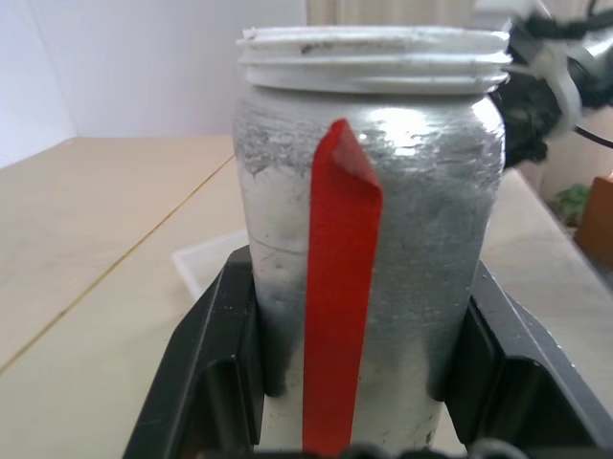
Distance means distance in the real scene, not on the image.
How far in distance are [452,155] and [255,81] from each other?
0.033m

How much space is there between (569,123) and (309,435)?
253mm

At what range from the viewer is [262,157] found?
59mm

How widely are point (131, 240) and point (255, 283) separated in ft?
1.172

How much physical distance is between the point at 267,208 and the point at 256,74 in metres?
0.022

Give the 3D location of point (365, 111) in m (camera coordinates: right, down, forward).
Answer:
(0.008, -0.017, 0.055)

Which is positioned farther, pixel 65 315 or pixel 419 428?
pixel 65 315

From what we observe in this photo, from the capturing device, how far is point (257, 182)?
0.199 ft

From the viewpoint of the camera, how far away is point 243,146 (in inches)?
2.46

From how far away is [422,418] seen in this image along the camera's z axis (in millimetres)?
75

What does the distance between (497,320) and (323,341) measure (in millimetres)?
30

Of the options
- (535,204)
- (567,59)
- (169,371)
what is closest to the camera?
(169,371)

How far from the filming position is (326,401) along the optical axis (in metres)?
0.067

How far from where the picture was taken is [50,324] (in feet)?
0.922

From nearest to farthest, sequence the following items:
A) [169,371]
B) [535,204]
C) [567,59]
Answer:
[169,371] → [567,59] → [535,204]

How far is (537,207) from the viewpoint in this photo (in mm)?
391

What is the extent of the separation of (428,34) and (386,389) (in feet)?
0.190

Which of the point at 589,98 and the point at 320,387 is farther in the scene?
the point at 589,98

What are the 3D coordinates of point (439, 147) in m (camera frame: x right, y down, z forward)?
(0.019, -0.012, 0.056)

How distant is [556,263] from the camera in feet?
1.018

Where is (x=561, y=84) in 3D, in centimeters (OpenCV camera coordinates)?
(14.9, -8.5, 22.2)

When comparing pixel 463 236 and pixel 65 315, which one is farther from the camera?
pixel 65 315

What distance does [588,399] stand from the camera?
57 millimetres
